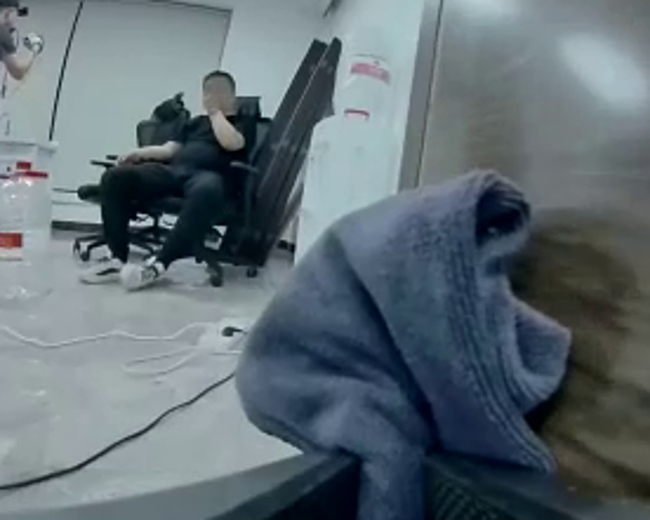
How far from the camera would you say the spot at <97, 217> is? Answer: 3.00 m
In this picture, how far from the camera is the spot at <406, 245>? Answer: 0.09 m
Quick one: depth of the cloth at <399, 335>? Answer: 0.09 m
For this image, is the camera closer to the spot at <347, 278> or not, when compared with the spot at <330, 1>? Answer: yes
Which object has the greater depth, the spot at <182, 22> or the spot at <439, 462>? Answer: the spot at <182, 22>
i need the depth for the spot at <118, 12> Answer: 2.96 m
